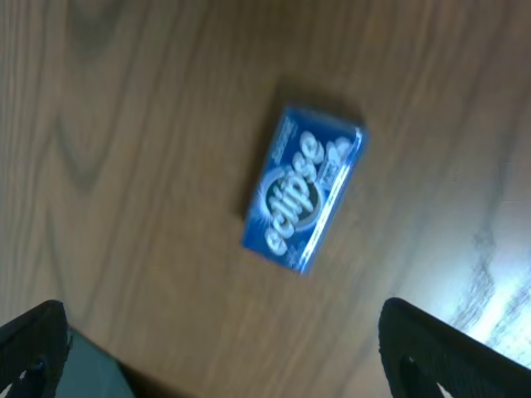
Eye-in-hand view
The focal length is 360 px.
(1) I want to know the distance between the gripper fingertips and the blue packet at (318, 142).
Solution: around 0.099 m
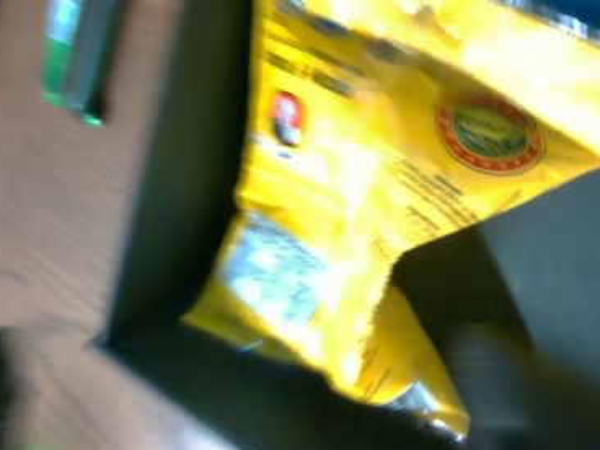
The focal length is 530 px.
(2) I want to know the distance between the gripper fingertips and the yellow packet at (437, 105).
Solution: around 0.093 m
